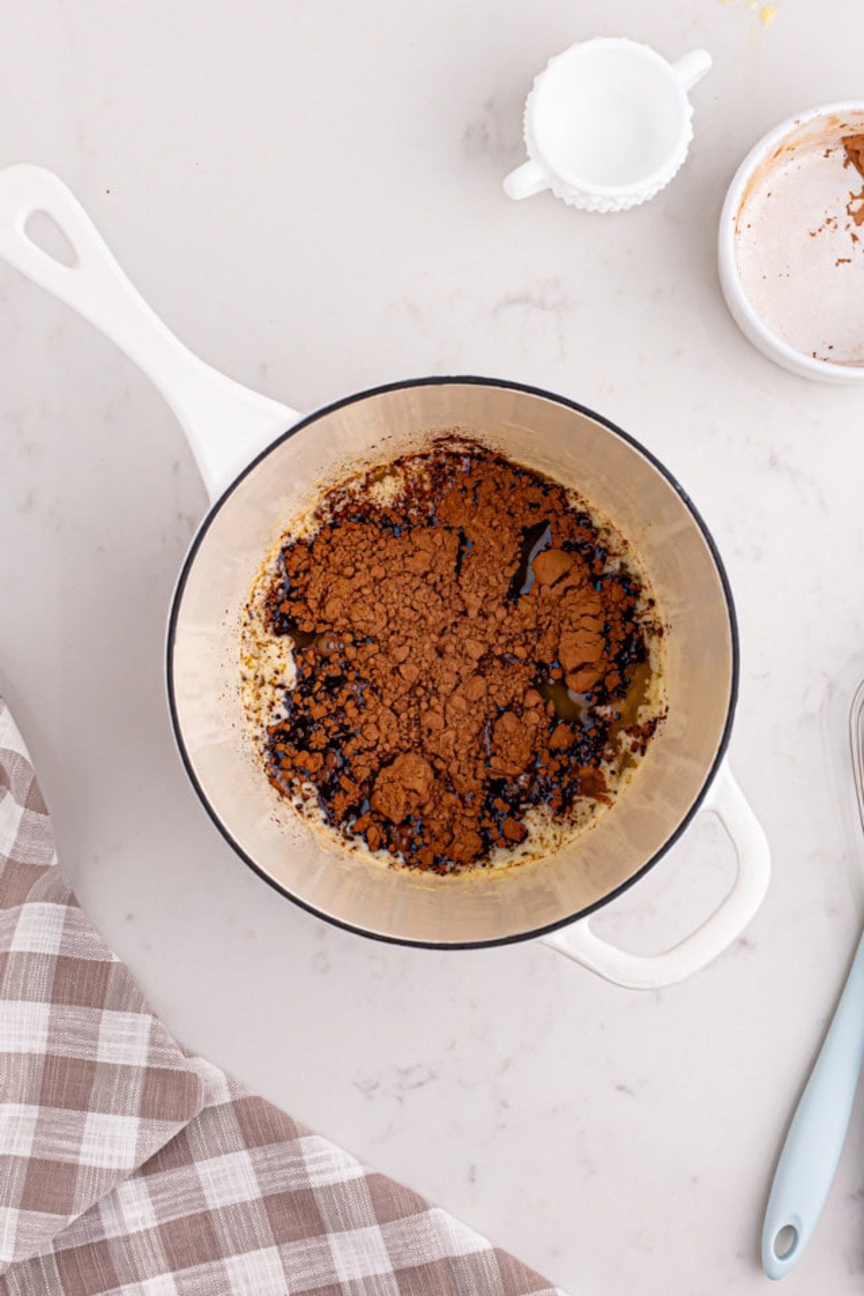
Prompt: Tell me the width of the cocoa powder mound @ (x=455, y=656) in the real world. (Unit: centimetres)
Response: 14.9 cm

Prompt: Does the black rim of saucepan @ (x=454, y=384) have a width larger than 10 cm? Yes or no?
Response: yes

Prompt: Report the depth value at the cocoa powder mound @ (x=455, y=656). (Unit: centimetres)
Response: 64.9 cm

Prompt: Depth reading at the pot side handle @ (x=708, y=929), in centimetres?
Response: 60.3 cm

